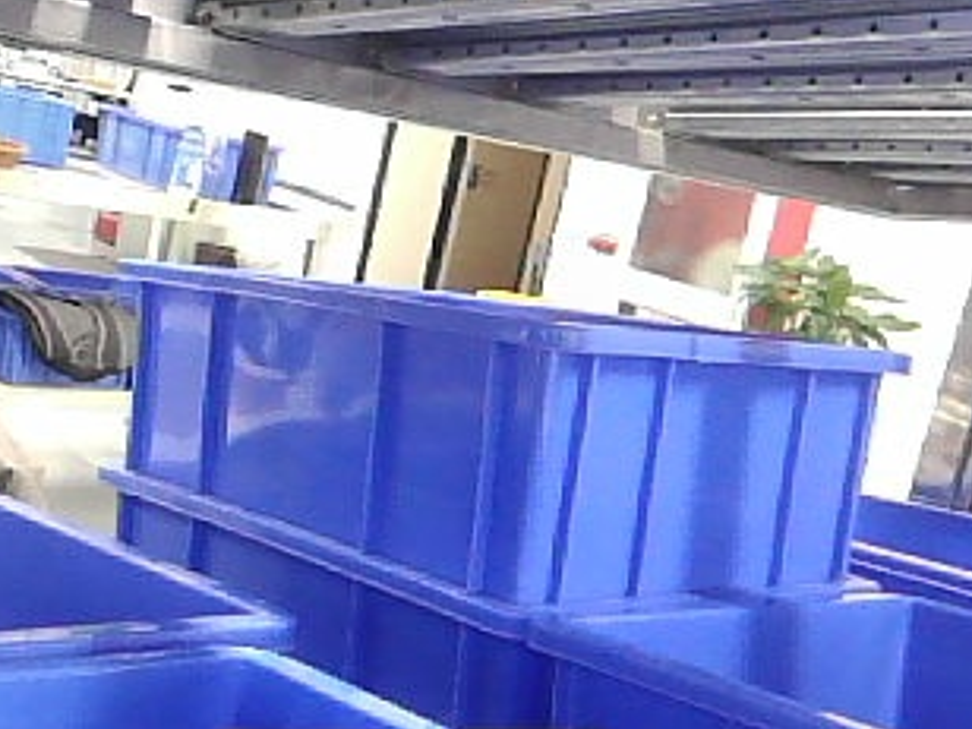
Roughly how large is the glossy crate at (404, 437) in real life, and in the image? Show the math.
Physical size ≈ 48.5 cm
Edge pixels: (138, 401), (854, 500)
Apparent size = √((854 − 138)² + (500 − 401)²) = 723 px
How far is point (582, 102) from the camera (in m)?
1.277
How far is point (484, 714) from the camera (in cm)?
83.4
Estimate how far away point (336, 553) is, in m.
0.917
